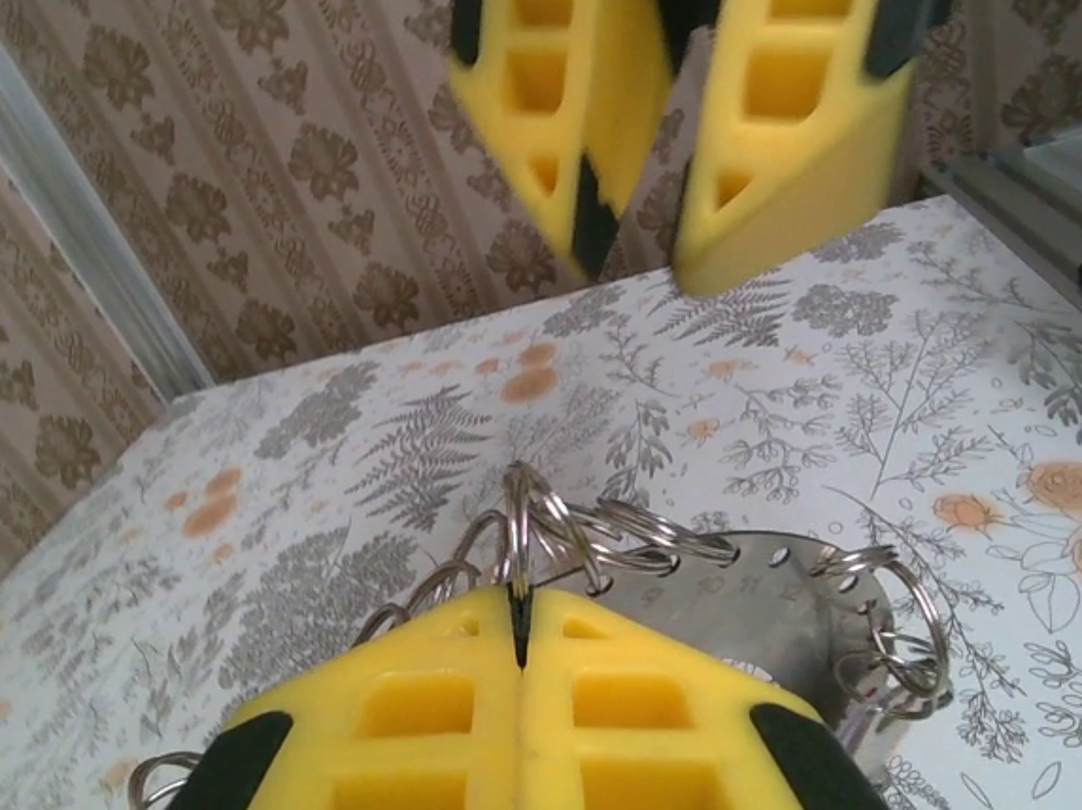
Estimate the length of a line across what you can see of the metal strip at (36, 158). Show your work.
Real size ≈ 5.5 cm
Edges: (10, 176), (62, 141)
Size in pixels = √((62 − 10)² + (176 − 141)²) = 63 px
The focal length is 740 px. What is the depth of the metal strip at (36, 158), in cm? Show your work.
Distance = focal length × real size / size in pixels = 740 × 5.5 / 63 = 64.6 cm
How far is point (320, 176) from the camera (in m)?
0.66
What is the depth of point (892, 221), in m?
0.52
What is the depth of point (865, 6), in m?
0.09
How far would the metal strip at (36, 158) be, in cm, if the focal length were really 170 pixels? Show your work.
Distance = focal length × real size / size in pixels = 170 × 5.5 / 63 = 14.8 cm
